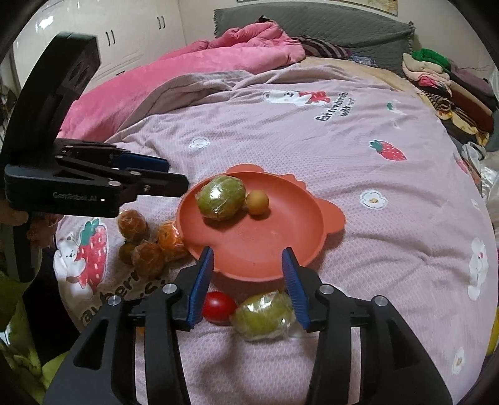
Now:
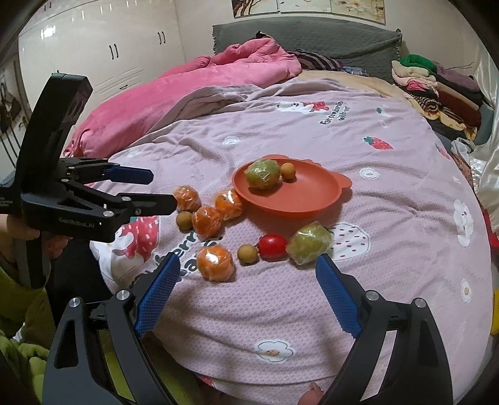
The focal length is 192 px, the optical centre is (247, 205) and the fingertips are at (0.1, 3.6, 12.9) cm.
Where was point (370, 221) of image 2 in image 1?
[362, 279]
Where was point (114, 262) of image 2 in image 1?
[67, 291]
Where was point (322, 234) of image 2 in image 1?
[279, 313]
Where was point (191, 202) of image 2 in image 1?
[133, 232]
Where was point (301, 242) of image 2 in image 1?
[247, 320]
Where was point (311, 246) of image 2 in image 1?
[260, 329]
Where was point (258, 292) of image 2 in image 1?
[193, 361]
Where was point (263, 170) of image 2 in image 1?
[218, 196]
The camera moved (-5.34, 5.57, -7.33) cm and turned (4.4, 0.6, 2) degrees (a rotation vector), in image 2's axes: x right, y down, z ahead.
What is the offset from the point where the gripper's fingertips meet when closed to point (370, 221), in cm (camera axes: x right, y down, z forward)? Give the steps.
Same point in image 1: (362, 279)
Lens distortion: too large to triangulate
Depth: about 21.4 cm
Right of the camera: about 16.1 cm
Down from the camera: about 2.0 cm
Offset = (right, down, depth) - fingertips = (16.1, 2.0, 21.4) - (0.1, 3.6, 12.9) = (16.0, -1.6, 8.5) cm
Between the fingers? no
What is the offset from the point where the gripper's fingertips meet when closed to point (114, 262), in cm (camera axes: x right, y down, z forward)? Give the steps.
Same point in image 1: (67, 291)
Lens distortion: too large to triangulate
Depth: about 21.0 cm
Right of the camera: about -18.4 cm
Down from the camera: about 7.9 cm
Offset = (right, down, depth) - fingertips = (-18.4, 7.9, 21.0) - (0.1, 3.6, 12.9) = (-18.5, 4.3, 8.1) cm
Between the fingers? no
